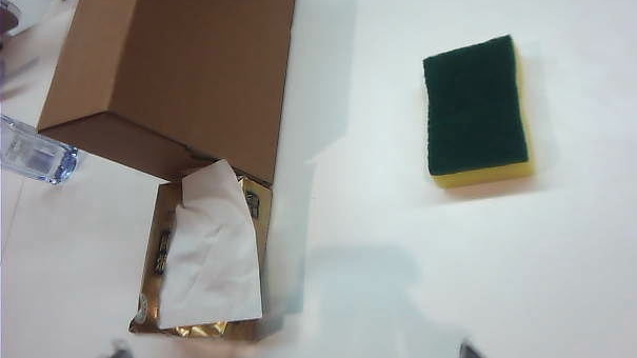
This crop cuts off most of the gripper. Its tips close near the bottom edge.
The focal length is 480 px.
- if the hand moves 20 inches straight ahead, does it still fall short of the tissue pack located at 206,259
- No
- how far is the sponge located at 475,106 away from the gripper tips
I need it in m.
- About 0.29 metres
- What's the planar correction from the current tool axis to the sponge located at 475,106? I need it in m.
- Right by 0.10 metres / down by 0.07 metres
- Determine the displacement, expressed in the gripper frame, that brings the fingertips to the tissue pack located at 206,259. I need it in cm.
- Left by 11 centimetres / down by 19 centimetres / forward by 23 centimetres
